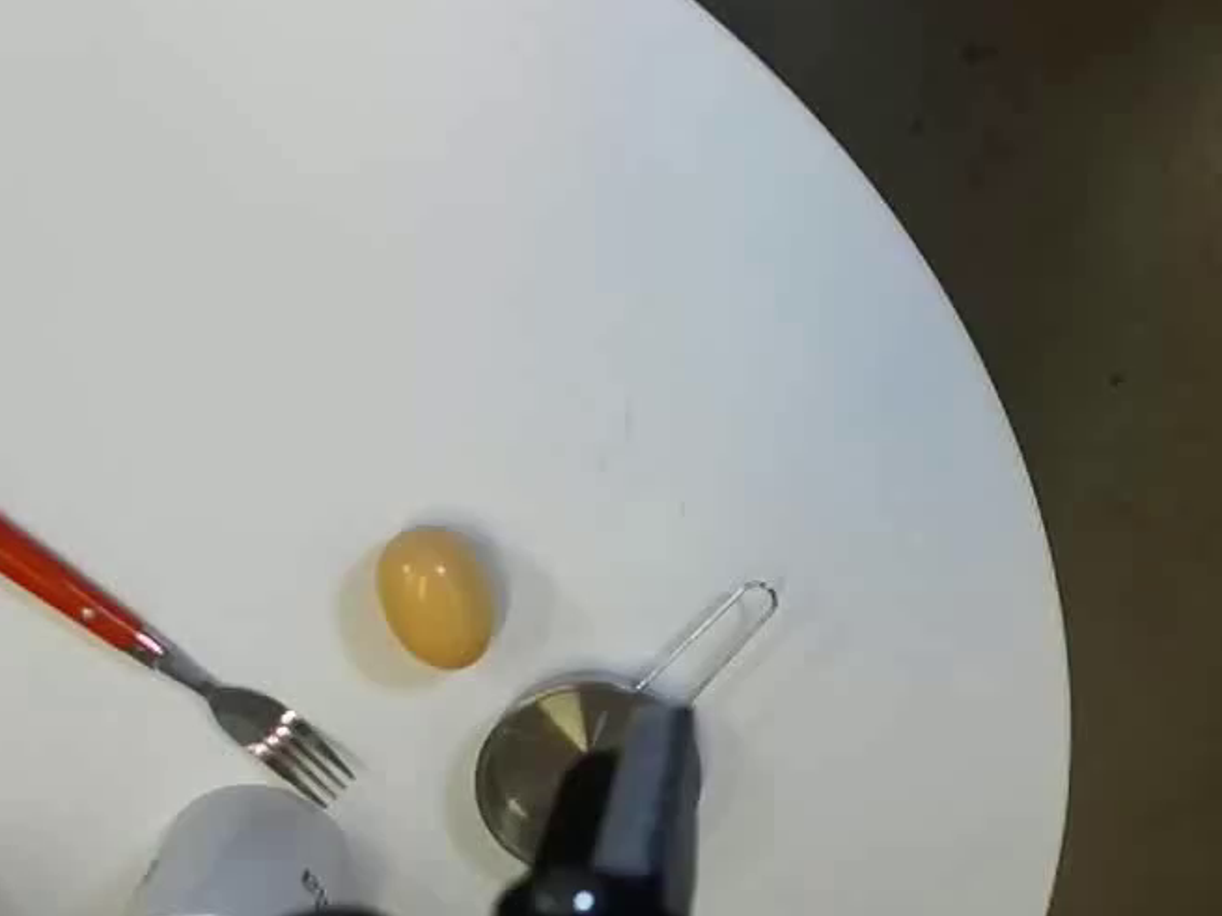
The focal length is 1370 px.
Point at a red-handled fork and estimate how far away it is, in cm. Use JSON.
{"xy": [260, 721], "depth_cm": 59.1}
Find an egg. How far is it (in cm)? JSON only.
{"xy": [426, 571], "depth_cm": 54.9}
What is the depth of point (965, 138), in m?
1.17
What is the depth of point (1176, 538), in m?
1.33
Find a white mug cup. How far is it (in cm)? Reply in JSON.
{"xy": [252, 855], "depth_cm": 57.0}
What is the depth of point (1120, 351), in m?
1.25
